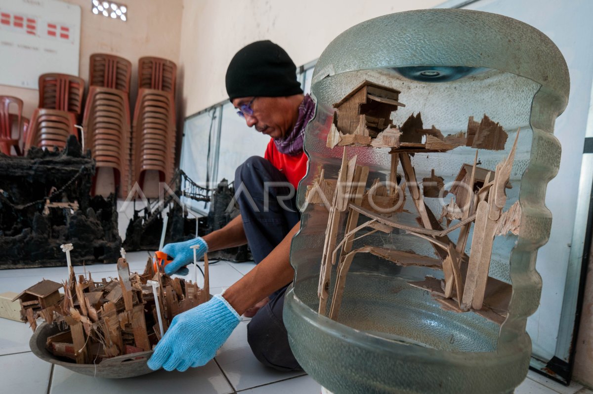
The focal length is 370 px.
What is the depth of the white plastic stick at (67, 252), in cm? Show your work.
Endpoints: (61, 244), (70, 274)
Actual size: about 7.1 cm
Size in the image = sqrt((70 - 61)^2 + (274 - 244)^2) = 31 px
Depth = focal length * actual size / size in the image = 370 * 7.1 / 31 = 84.7 cm
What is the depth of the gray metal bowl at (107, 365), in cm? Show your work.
Endpoints: (30, 338), (152, 371)
Actual size: about 28.3 cm
Size in the image = sqrt((152 - 30)^2 + (371 - 338)^2) = 126 px
Depth = focal length * actual size / size in the image = 370 * 28.3 / 126 = 83.1 cm
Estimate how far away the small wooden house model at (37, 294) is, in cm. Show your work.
Endpoints: (21, 306), (62, 284)
Actual size: about 11.0 cm
Size in the image = sqrt((62 - 21)^2 + (306 - 284)^2) = 47 px
Depth = focal length * actual size / size in the image = 370 * 11.0 / 47 = 86.6 cm
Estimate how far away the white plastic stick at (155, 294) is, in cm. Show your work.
Endpoints: (149, 280), (163, 335)
Actual size: about 13.6 cm
Size in the image = sqrt((163 - 149)^2 + (335 - 280)^2) = 57 px
Depth = focal length * actual size / size in the image = 370 * 13.6 / 57 = 88.3 cm
